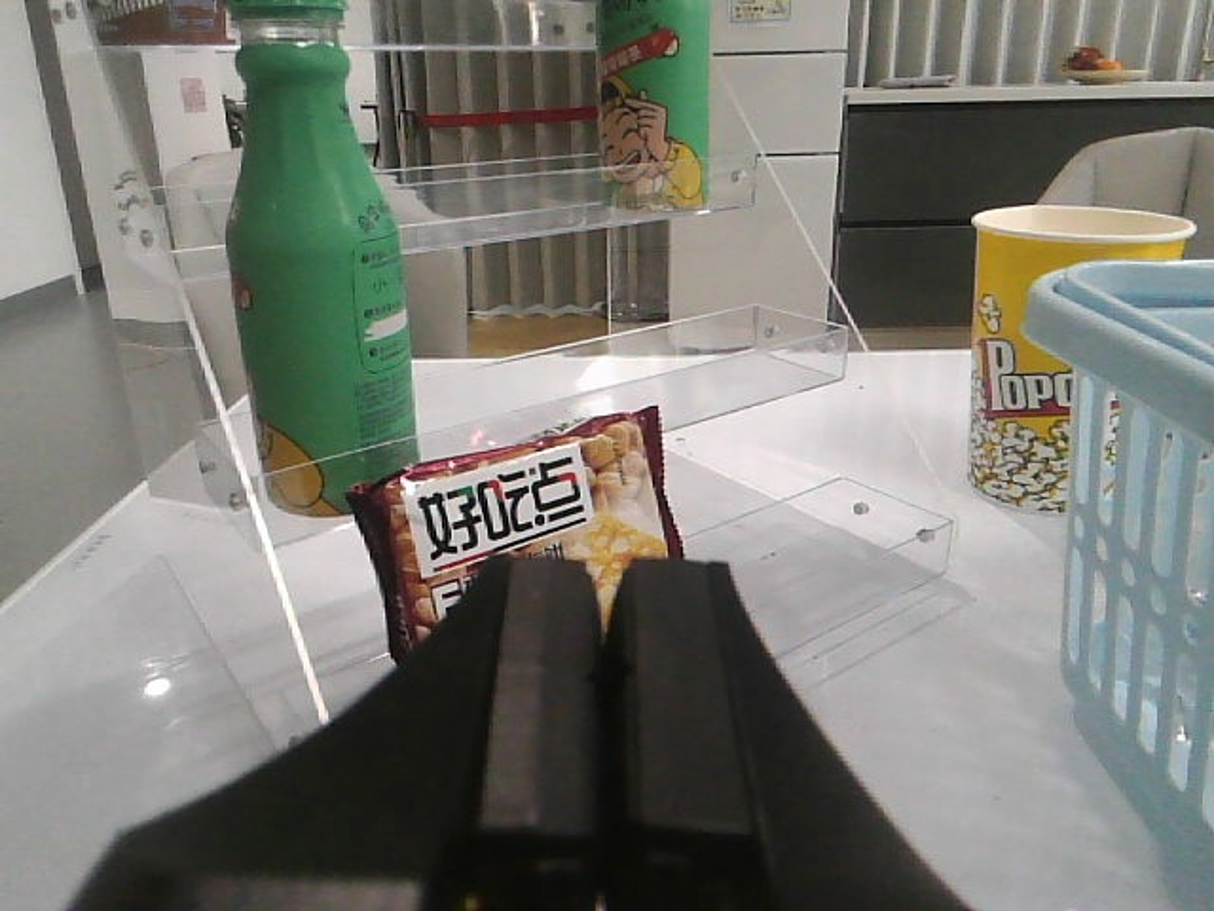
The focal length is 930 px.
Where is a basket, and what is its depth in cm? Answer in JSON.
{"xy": [1139, 477], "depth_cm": 32.8}
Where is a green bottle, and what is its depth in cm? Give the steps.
Position in the image: (325, 285)
Opposite edges: (227, 266), (398, 242)
Span in pixels = √((398 − 227)² + (266 − 242)²) = 173 px
Actual span ≈ 6.5 cm
Distance = focal length × actual span / span in pixels = 930 × 6.5 / 173 = 34.9 cm
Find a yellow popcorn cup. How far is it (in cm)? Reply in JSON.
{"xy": [1053, 350], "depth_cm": 33.6}
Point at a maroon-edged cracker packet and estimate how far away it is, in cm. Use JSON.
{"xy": [522, 522], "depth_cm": 37.2}
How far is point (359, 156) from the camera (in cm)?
36.2
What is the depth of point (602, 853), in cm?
7.2
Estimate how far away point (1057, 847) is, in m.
0.34
